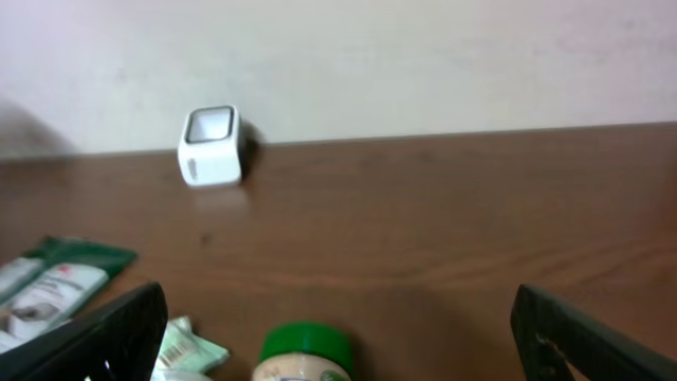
Work out whether pixel (235, 147) or pixel (348, 123) is the more distant one.
Answer:
Pixel (348, 123).
depth from camera for pixel (203, 315)
Roughly is fine.
Answer:
32 cm.
Let me know the depth of pixel (312, 57). Roughly is fine.
Answer:
56 cm.
How far into the scene is pixel (547, 125), counting from the camera? Roughly is fine.
Answer:
60 cm.
